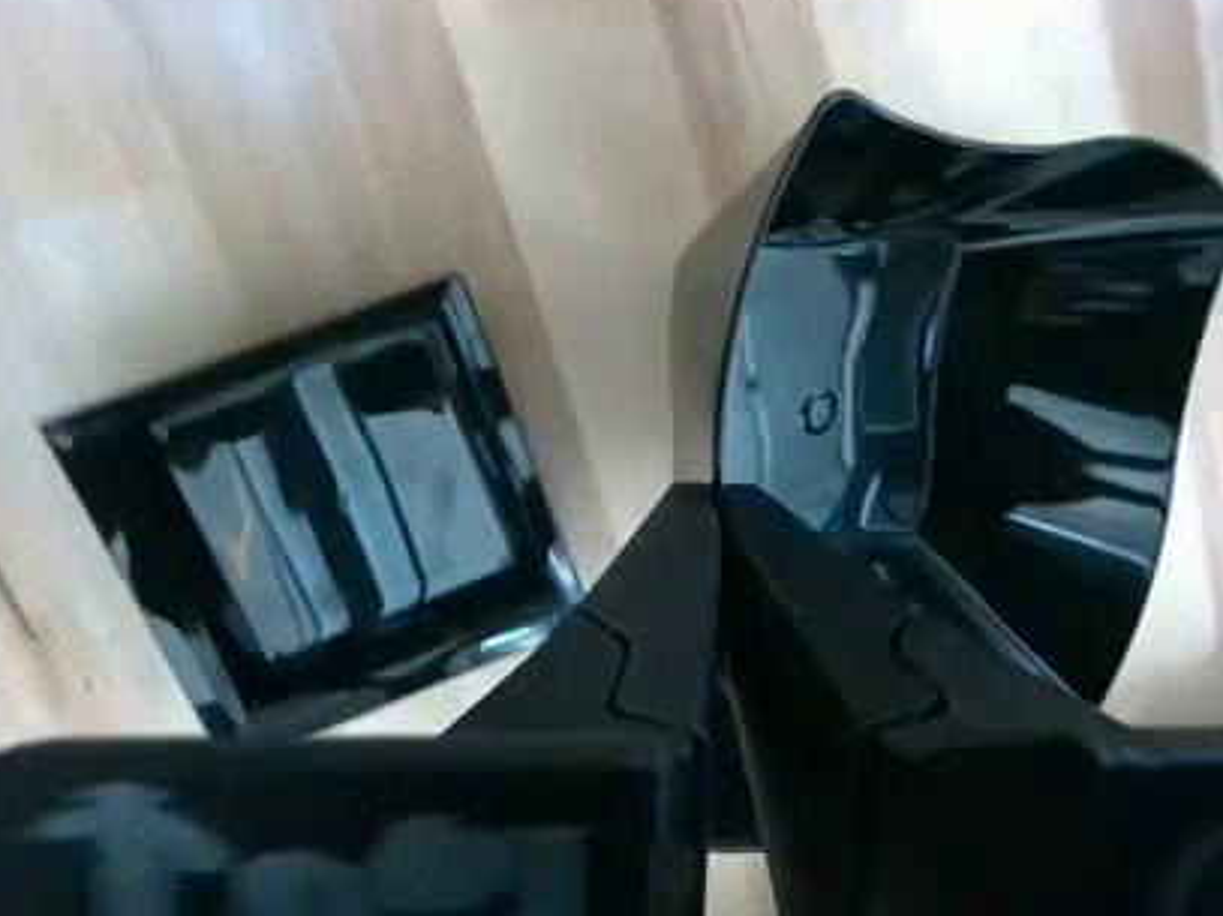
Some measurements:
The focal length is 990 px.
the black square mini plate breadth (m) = 0.062
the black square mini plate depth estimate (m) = 0.159
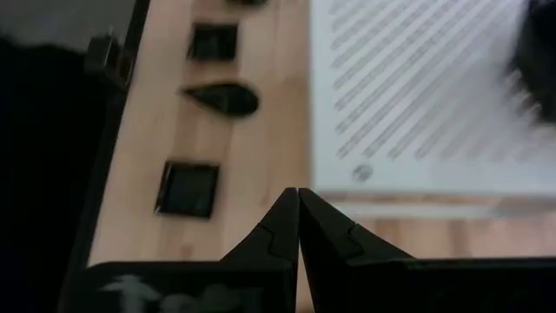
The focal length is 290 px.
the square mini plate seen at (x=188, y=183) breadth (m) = 0.059
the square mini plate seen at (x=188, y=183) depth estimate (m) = 0.311
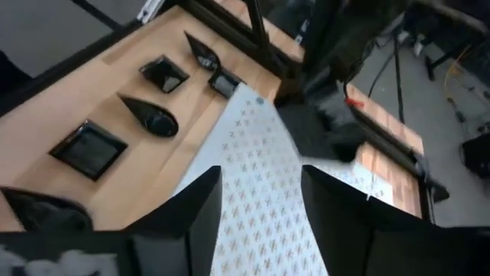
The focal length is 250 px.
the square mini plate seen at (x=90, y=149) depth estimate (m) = 0.310
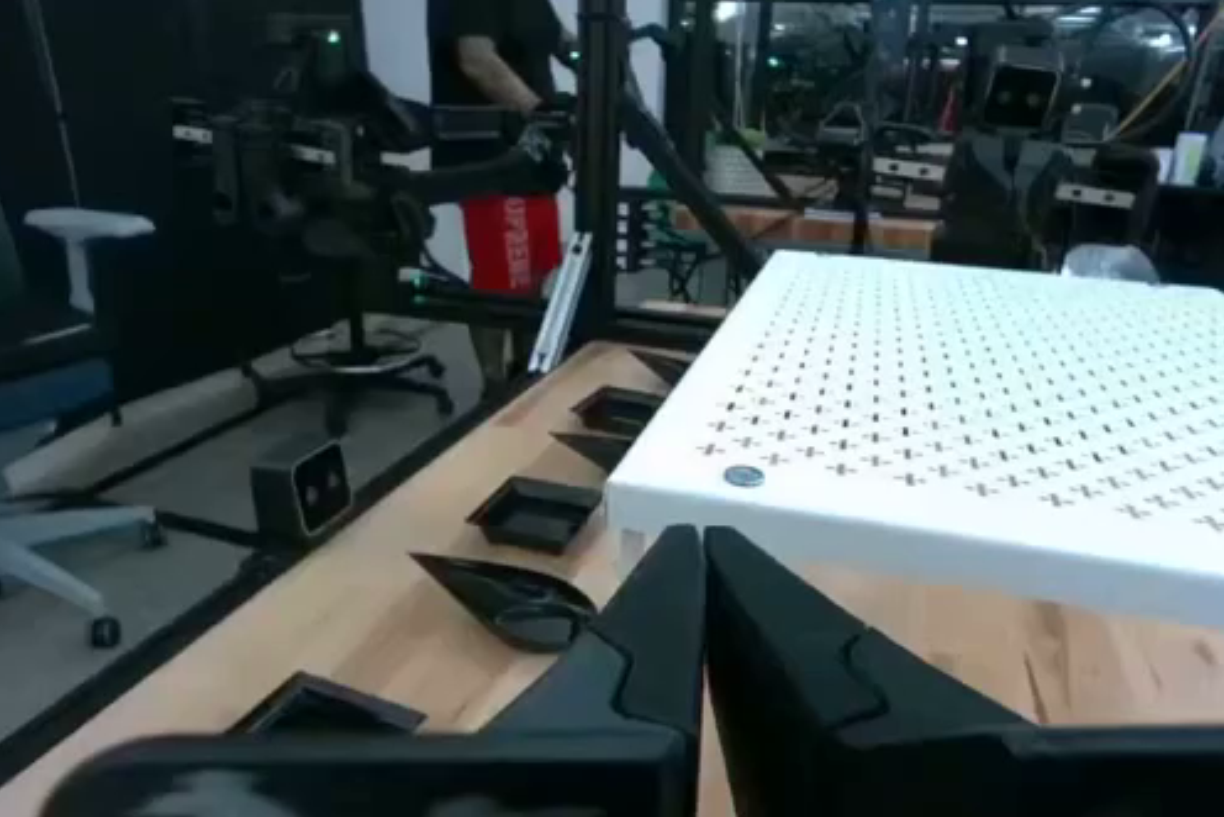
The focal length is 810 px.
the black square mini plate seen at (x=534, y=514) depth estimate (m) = 0.459
